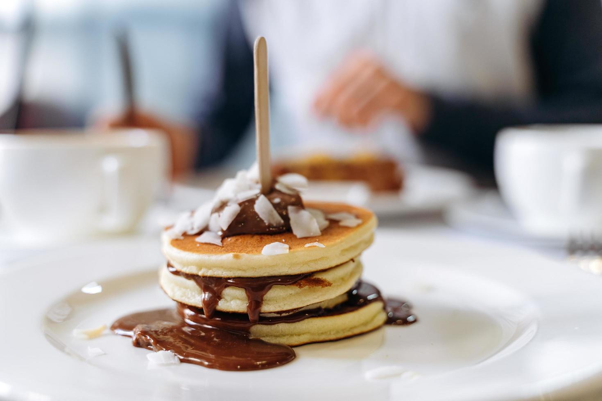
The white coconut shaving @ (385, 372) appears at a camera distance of 29.9 centimetres.
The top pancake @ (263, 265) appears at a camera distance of 31.9 centimetres.
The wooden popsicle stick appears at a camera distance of 35.8 centimetres.
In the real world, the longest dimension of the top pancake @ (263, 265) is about 8.0 centimetres.
